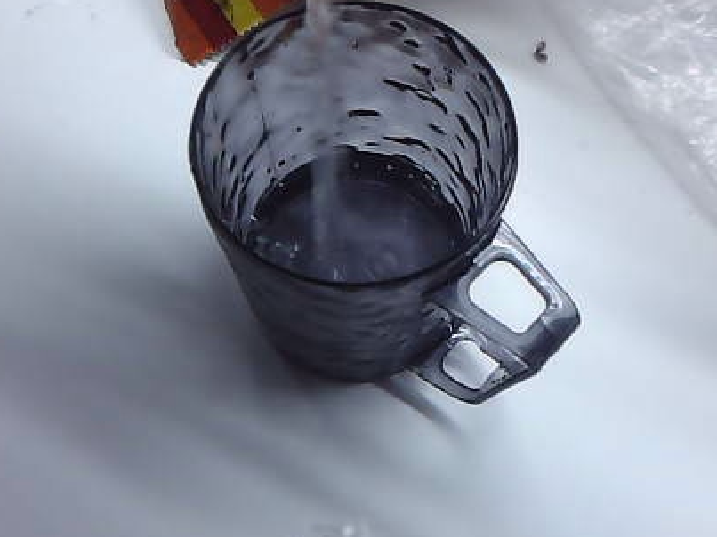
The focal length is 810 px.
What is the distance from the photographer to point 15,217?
0.283m

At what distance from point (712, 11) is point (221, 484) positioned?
0.819ft

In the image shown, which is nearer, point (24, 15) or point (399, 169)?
point (399, 169)

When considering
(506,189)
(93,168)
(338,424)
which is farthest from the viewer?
(93,168)

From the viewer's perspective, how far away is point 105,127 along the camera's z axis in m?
0.296

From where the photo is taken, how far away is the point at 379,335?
0.703ft

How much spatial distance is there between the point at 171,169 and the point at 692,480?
202 mm

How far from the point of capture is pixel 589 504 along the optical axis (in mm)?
249

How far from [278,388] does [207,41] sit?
0.134 m

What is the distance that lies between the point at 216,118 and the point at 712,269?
17.9cm

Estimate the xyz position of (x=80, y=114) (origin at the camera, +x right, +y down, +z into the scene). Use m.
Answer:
(-0.101, -0.056, 0.298)

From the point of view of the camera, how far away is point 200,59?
0.306m

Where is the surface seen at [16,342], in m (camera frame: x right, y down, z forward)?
(-0.110, 0.024, 0.268)

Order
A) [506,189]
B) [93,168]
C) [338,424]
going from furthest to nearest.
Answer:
[93,168]
[338,424]
[506,189]

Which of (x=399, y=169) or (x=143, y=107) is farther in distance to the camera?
(x=143, y=107)

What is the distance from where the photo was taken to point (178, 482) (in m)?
0.252

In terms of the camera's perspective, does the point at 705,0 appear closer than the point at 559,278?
No

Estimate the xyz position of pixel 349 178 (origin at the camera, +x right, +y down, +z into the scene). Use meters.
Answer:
(-0.003, -0.030, 0.272)

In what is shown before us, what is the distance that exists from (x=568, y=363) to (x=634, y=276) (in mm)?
40

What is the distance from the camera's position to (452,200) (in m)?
0.254

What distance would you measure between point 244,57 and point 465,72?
0.055m

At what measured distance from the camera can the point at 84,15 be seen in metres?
0.313

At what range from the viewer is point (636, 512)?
0.248m
